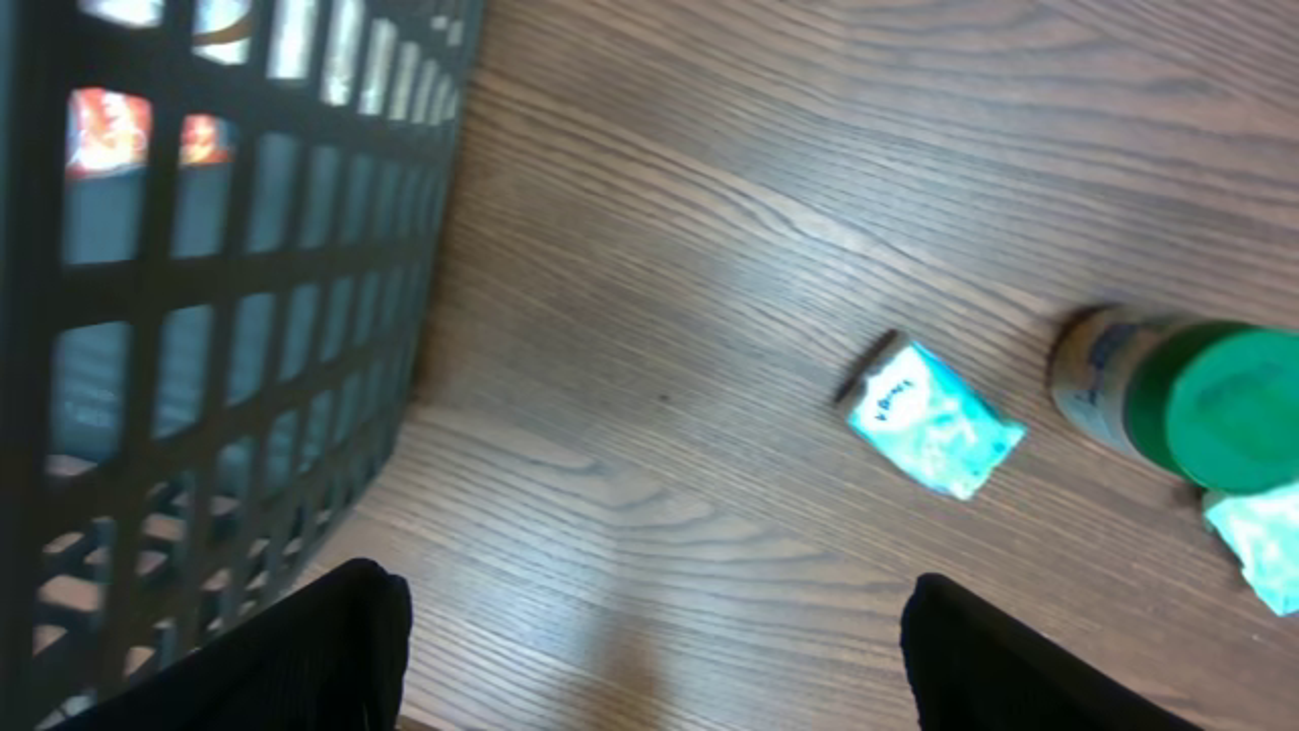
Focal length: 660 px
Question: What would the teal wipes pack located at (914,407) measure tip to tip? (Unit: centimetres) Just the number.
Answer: 7.8

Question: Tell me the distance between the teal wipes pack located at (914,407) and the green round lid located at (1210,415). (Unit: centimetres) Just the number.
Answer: 11.0

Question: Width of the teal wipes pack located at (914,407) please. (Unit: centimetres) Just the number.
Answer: 4.9

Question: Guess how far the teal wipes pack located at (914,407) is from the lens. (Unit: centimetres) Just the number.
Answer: 31.3

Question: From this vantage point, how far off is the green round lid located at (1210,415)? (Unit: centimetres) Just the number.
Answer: 25.1

